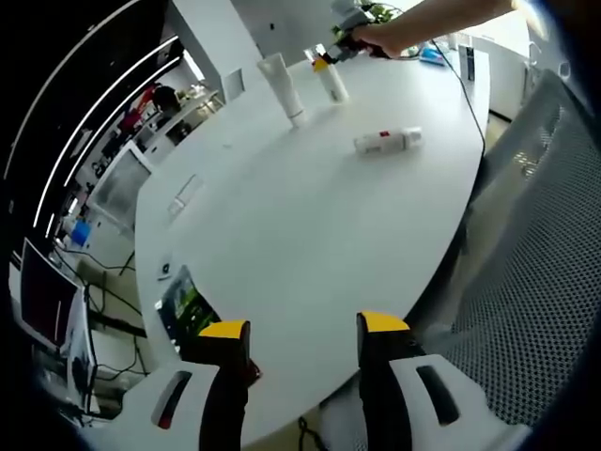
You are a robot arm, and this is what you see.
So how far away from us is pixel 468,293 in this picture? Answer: It's 14.8 centimeters away.
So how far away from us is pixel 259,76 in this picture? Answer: It's 231.6 centimeters away.
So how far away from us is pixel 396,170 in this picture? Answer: It's 26.4 centimeters away.
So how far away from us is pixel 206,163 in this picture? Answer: It's 52.1 centimeters away.
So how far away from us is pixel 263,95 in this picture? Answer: It's 72.2 centimeters away.
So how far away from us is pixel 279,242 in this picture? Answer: It's 27.0 centimeters away.
